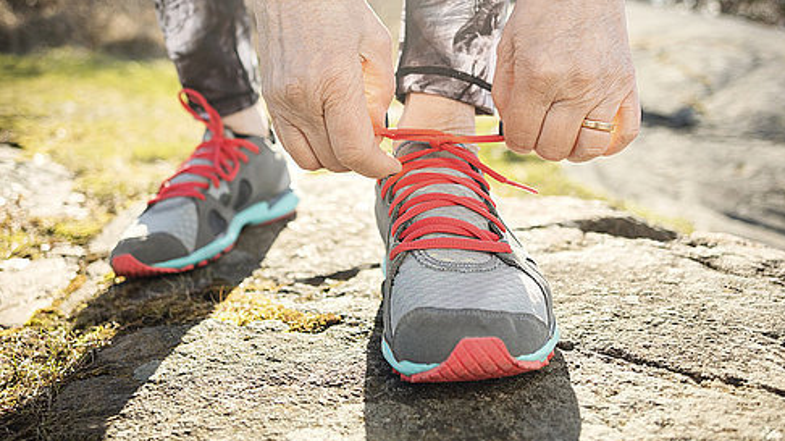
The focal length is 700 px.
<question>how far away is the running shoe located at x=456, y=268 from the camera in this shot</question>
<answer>48.6 centimetres</answer>
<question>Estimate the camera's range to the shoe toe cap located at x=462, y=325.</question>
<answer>43.8 centimetres</answer>
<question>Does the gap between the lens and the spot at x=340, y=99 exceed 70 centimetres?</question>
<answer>no</answer>
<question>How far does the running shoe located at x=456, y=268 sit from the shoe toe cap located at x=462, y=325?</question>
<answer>5.5 centimetres</answer>
